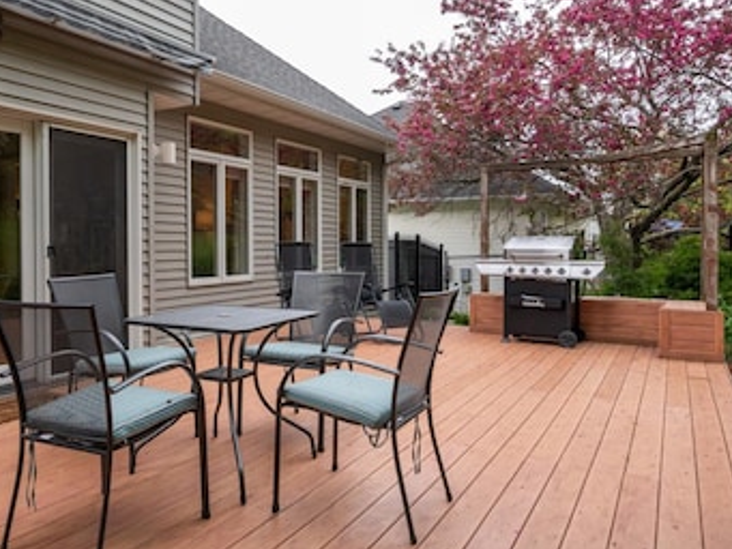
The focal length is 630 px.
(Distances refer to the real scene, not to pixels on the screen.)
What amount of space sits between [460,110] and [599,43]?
183 centimetres

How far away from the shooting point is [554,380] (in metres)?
5.38

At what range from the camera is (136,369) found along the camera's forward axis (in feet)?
10.2

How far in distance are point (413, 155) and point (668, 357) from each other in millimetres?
5098

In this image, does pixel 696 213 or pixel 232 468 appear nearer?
pixel 232 468

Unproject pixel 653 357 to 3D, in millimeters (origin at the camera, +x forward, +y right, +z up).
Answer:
(6447, 2603, -751)

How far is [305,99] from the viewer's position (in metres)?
8.64

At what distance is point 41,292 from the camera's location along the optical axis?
4.40 m

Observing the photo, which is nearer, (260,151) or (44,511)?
(44,511)

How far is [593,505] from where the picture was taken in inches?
114

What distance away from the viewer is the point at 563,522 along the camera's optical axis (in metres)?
2.70

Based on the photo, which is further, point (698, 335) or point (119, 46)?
point (698, 335)

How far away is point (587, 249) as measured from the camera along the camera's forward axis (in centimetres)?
989

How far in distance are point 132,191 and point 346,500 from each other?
3.55m

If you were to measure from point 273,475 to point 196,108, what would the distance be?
5.12 metres

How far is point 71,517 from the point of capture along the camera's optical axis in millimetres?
2419

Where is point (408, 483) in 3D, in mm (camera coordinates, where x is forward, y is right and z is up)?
(2996, 169, -953)

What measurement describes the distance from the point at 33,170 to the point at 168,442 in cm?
236

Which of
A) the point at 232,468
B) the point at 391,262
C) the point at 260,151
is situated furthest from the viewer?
the point at 391,262

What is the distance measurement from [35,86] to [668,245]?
30.5ft

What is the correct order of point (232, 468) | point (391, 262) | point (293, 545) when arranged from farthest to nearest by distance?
point (391, 262)
point (232, 468)
point (293, 545)

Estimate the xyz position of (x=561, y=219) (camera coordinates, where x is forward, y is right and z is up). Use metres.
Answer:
(11.14, 3.14, 0.94)

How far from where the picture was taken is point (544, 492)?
3007 mm
